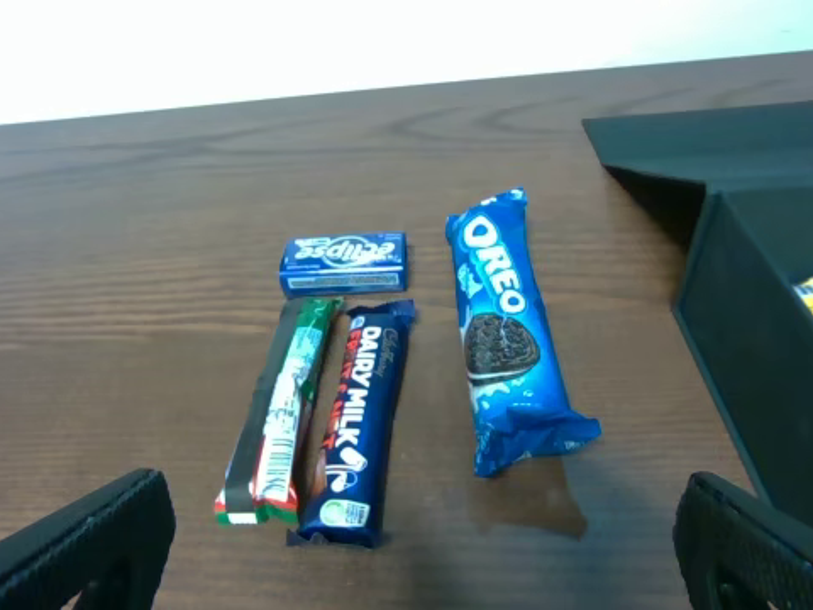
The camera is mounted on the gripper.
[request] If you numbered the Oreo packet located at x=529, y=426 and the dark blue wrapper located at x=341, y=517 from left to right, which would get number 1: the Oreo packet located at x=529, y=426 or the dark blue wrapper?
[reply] The dark blue wrapper
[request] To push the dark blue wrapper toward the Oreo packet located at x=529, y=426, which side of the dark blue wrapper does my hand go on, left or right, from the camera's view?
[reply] Left
